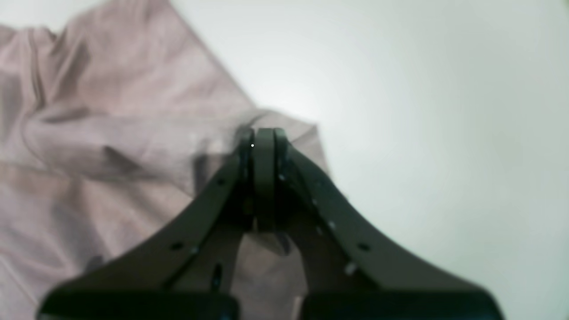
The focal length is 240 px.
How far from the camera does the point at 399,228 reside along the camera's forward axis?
6.13 inches

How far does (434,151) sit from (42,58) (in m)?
0.231

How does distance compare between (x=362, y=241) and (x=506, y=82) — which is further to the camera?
(x=506, y=82)

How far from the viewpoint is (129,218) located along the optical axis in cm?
13.3

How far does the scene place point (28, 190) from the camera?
12.9cm

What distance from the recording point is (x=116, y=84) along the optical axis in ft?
0.434

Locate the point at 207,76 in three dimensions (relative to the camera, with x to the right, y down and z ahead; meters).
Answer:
(-0.042, -0.046, 0.134)

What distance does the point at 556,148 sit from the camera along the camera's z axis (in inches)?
6.32

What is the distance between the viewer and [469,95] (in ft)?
0.498

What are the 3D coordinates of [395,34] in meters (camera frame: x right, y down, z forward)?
(0.066, -0.075, 0.144)

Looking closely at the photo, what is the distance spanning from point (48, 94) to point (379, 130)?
0.608 feet

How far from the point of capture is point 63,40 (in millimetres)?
129

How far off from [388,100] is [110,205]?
0.170 metres

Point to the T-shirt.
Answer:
(111,116)

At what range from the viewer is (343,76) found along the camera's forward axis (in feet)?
0.473

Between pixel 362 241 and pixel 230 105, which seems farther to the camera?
pixel 230 105

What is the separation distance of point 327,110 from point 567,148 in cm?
16.8
